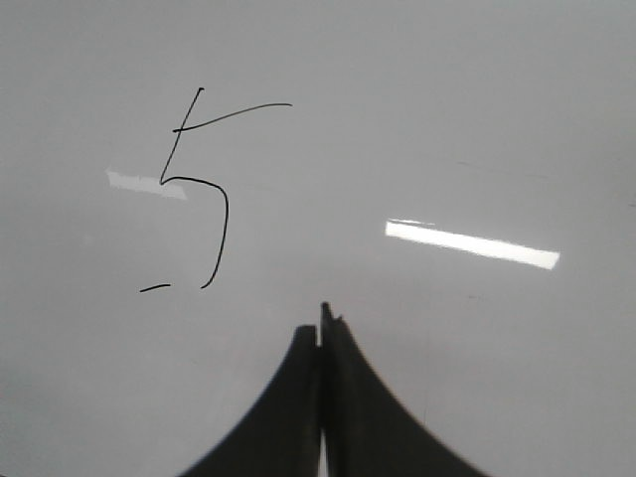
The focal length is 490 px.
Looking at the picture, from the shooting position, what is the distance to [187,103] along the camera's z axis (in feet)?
1.41

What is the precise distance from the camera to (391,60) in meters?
0.39

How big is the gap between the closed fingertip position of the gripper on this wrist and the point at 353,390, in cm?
3.4

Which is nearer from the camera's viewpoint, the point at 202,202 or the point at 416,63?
the point at 416,63

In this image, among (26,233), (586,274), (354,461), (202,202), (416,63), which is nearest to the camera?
(354,461)

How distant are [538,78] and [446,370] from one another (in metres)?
0.23

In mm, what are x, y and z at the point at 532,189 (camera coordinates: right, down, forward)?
(161, -28, 366)

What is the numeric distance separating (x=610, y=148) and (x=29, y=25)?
0.52 metres

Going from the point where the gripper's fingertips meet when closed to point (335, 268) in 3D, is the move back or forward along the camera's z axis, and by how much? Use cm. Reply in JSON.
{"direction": "forward", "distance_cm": 27.7}

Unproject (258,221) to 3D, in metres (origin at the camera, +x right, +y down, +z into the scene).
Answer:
(-0.047, -0.005, 0.411)

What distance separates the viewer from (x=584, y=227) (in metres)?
0.36

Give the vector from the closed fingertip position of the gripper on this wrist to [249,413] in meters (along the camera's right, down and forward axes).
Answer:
(-0.013, -0.002, -0.039)

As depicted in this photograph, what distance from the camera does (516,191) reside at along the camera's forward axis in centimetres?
36.8

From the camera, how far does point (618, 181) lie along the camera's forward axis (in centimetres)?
35.4

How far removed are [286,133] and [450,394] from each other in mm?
242

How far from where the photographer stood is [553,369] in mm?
355

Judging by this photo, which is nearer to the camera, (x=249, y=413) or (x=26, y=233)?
(x=249, y=413)

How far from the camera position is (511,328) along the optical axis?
1.191 feet

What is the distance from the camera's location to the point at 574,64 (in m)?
0.36

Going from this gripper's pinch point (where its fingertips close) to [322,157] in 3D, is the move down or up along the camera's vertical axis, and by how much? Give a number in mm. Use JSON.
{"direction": "up", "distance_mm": 89}

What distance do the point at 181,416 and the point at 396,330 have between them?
195mm

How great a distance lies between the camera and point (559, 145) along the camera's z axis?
1.192ft

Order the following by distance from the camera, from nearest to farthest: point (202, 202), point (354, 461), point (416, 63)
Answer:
point (354, 461), point (416, 63), point (202, 202)

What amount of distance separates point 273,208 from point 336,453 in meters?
0.34

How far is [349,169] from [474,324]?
0.503 feet

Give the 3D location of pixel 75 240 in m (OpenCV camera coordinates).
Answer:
(-0.217, 0.013, 0.447)

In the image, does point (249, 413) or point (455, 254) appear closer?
point (249, 413)
